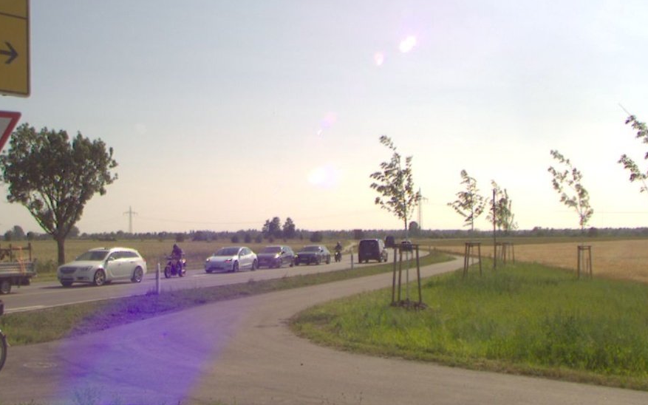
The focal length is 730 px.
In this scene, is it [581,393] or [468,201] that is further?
[468,201]

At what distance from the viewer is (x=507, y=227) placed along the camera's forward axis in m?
58.3

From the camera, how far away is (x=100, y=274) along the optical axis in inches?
1113

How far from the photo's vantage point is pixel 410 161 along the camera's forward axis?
2220 cm

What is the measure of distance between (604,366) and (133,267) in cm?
2271

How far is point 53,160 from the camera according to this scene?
152 ft

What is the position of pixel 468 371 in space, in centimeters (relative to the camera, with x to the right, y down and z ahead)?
(208, 240, 1097)

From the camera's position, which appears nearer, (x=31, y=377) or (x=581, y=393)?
(x=31, y=377)

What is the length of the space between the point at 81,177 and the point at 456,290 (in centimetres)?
2923

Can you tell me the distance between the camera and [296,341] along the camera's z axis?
1382 cm

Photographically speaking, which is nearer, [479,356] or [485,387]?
[485,387]

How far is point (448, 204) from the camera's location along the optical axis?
34756 millimetres

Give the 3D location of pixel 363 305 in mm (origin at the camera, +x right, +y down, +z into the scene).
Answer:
(1046, 2801, 20605)

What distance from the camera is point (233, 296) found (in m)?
24.4

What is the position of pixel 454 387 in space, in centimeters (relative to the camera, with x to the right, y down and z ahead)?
(165, 230, 957)

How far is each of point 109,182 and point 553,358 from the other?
4475 centimetres

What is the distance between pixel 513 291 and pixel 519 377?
56.3 ft

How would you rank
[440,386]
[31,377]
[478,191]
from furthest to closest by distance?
[478,191], [440,386], [31,377]

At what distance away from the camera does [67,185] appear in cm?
4645

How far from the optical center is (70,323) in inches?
595

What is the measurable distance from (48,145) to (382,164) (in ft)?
101

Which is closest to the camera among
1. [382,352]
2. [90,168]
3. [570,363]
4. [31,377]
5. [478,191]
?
[31,377]

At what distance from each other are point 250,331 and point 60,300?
785 centimetres
